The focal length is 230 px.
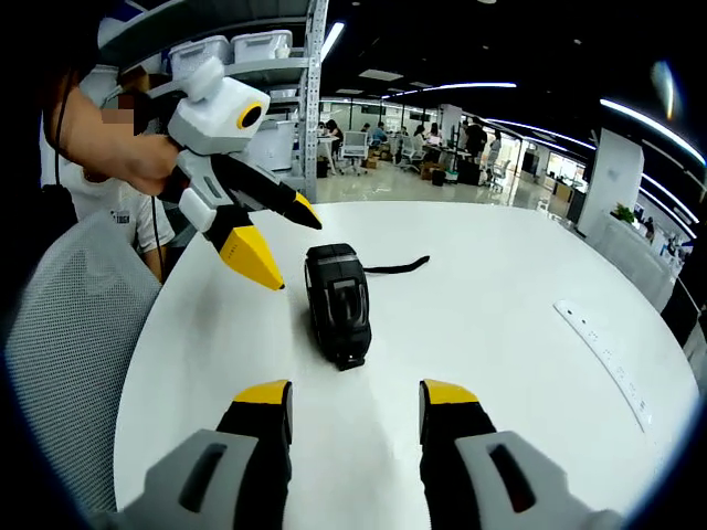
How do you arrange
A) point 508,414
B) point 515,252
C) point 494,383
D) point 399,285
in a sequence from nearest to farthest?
1. point 508,414
2. point 494,383
3. point 399,285
4. point 515,252

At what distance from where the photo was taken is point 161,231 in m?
0.612

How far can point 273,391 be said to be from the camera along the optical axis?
3.45 inches

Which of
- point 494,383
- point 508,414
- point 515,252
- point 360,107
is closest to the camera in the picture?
point 508,414

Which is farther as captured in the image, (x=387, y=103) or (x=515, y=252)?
(x=387, y=103)

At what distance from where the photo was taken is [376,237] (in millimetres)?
404

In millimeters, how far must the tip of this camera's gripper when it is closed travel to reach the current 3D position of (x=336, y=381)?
69

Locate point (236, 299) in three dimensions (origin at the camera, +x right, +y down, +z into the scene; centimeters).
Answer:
(-14.7, 3.3, 25.8)

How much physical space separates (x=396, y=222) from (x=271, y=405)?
0.438 meters

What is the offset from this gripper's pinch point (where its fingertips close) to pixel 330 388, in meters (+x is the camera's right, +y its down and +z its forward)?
(-0.026, 0.035, 0.053)

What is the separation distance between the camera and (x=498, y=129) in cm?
455.0

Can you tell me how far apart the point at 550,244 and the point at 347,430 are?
0.655 m

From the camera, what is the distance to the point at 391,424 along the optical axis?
15.3 cm

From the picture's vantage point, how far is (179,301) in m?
0.242

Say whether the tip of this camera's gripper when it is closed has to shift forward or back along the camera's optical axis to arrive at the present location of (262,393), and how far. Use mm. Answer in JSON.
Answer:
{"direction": "back", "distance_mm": 41}

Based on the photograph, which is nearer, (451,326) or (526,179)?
(451,326)

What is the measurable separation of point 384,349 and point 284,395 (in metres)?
0.142

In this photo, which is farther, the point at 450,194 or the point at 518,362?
the point at 450,194

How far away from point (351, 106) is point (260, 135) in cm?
552.0

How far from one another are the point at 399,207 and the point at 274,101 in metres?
1.821

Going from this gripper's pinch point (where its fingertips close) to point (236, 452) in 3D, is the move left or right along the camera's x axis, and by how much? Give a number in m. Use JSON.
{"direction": "left", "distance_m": 0.040}

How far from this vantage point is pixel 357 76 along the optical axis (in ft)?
13.800

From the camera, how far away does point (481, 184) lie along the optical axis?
4.456 meters

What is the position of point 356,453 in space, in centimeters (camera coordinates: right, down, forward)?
(-0.1, 13.0, 13.2)

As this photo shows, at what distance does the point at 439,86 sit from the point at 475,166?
7.682ft

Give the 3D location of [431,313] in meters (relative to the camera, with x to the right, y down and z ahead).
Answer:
(0.085, 0.046, 0.257)

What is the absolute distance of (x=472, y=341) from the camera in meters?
0.222
